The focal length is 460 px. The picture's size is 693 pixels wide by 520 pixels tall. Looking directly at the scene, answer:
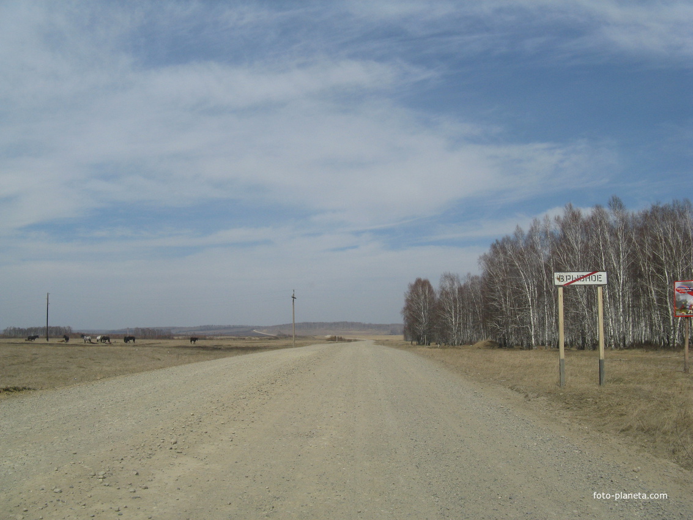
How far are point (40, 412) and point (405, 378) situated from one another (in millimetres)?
10538

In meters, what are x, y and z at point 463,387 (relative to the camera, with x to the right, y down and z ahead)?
(3.46, 3.78, 13.77)

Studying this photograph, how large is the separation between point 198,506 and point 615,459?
5.37m

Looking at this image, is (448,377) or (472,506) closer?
(472,506)

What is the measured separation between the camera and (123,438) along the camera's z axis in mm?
7246

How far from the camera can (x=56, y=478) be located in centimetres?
534

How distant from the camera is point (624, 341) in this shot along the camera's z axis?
39062mm

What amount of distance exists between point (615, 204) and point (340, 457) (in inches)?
1700

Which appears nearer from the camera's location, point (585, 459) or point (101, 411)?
point (585, 459)

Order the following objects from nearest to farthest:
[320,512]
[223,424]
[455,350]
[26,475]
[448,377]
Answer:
[320,512]
[26,475]
[223,424]
[448,377]
[455,350]

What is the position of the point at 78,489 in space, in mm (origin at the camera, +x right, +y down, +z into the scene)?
(-2898, 2478, 5023)

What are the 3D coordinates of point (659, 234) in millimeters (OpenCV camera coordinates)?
(24736, -2009, 36750)

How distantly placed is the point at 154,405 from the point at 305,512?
7.09 m

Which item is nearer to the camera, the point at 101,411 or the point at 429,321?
the point at 101,411

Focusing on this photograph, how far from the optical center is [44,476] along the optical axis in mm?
5418

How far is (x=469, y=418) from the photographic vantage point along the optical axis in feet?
29.0

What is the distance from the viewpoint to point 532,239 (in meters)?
47.7

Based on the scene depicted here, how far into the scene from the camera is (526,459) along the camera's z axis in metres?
6.16

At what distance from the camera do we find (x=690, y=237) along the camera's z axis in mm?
35000

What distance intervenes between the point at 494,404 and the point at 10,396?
13161 mm

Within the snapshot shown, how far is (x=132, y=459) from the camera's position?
6117 mm

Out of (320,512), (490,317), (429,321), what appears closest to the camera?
(320,512)

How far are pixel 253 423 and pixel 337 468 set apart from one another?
305 centimetres
